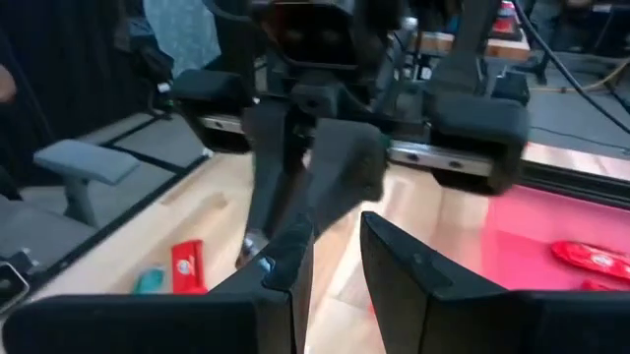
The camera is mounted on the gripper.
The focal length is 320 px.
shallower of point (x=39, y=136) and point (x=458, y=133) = point (x=458, y=133)
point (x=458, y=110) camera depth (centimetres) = 13
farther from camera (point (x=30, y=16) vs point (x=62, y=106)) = point (x=62, y=106)
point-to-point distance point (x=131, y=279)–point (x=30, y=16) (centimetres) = 224
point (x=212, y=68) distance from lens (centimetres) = 309
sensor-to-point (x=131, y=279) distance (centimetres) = 34
